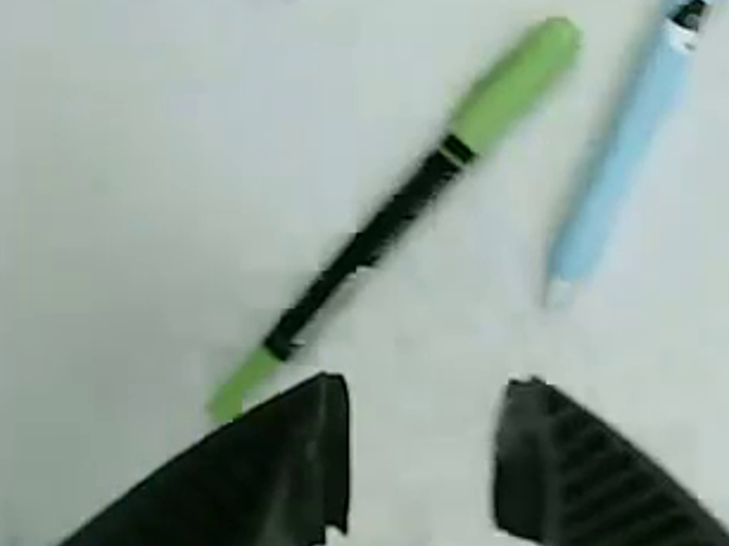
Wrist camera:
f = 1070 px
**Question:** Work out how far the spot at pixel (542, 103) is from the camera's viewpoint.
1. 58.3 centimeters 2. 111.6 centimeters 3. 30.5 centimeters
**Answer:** 3

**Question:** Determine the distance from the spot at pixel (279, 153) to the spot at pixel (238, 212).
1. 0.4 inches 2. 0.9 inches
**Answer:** 2

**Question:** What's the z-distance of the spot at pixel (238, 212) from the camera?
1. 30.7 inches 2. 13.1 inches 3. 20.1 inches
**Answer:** 2

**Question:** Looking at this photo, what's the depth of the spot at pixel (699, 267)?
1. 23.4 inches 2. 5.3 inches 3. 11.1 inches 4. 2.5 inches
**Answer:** 3

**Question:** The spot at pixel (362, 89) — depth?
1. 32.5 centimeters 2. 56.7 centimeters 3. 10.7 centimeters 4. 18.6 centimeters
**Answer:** 1

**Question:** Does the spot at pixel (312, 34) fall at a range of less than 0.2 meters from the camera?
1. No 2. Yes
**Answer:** 1

